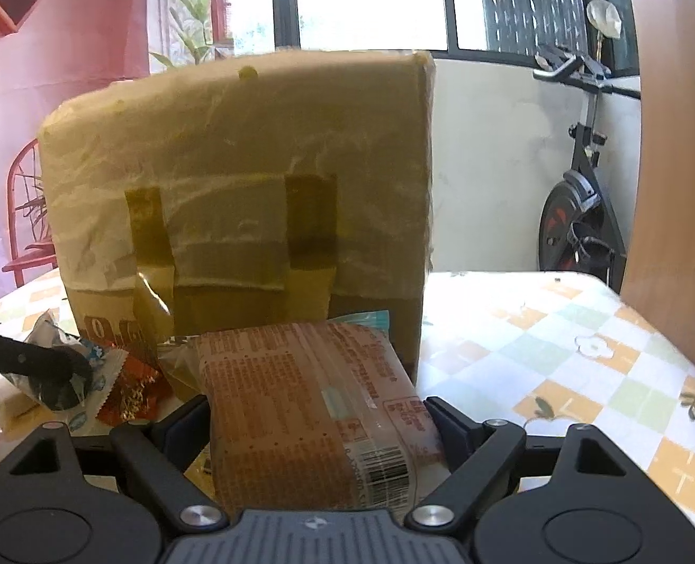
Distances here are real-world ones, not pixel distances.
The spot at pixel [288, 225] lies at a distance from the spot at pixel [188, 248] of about 7 centimetres.
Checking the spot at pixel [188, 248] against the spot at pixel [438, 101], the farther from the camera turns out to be the spot at pixel [438, 101].
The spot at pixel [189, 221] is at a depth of 23 centimetres.
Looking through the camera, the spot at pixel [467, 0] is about 141 centimetres away.
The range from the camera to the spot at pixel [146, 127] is 21 centimetres.
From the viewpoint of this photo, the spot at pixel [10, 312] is 41 centimetres away.
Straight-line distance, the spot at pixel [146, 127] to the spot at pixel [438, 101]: 151 centimetres.
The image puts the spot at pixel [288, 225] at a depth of 22 centimetres.
